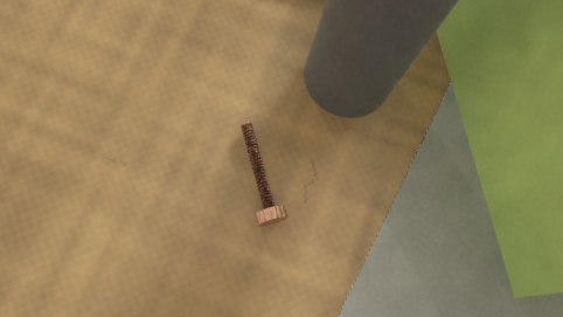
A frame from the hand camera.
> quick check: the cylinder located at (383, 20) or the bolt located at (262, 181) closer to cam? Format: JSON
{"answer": "cylinder"}
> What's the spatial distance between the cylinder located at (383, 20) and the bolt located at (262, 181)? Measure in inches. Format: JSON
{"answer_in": 1.9}
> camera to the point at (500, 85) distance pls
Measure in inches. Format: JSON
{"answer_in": 4.8}
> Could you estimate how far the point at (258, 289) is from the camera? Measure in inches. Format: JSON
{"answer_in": 4.8}
